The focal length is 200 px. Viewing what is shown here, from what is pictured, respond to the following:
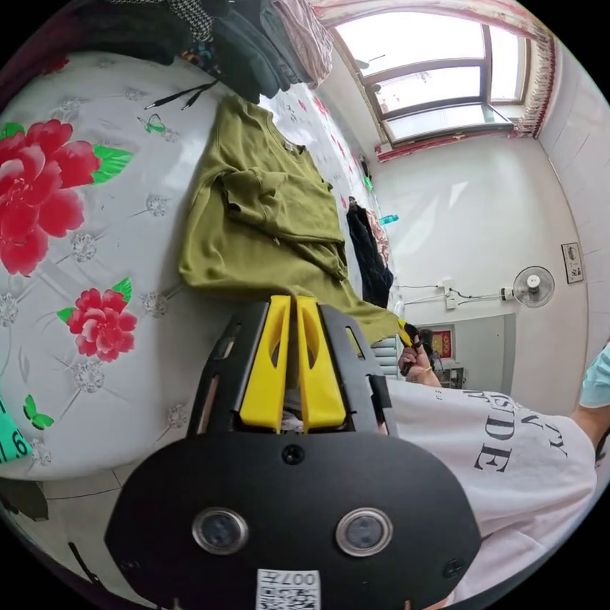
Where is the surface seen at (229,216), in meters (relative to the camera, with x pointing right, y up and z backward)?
(-0.140, 0.165, -0.344)

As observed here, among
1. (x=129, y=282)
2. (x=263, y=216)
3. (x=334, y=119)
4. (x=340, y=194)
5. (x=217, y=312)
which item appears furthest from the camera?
(x=334, y=119)

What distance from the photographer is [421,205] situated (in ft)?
7.199

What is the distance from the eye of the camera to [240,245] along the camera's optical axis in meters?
0.362

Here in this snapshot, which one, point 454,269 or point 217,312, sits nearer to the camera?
point 217,312

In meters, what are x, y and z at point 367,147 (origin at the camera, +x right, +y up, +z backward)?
(0.843, 2.058, -2.138)

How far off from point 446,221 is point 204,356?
2.836 meters

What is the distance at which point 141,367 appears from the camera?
0.659 feet

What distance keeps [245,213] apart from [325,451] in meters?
0.389

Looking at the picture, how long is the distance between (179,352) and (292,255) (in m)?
0.328

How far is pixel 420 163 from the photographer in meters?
2.076

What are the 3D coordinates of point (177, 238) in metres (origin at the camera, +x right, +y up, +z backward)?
(-0.197, 0.102, -0.268)

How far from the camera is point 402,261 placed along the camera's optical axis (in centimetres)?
240.9

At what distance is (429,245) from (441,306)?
0.763 metres

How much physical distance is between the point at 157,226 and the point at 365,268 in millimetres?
1083

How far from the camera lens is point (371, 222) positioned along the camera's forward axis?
4.057 feet

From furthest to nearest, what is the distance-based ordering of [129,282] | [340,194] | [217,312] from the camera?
[340,194] → [217,312] → [129,282]

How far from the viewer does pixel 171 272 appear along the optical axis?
0.258m

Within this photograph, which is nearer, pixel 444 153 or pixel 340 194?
pixel 340 194

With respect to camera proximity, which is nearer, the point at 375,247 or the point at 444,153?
the point at 375,247

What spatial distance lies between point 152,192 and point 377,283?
1.178 metres

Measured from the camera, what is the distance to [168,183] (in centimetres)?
24.9

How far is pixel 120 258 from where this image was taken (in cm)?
19.1
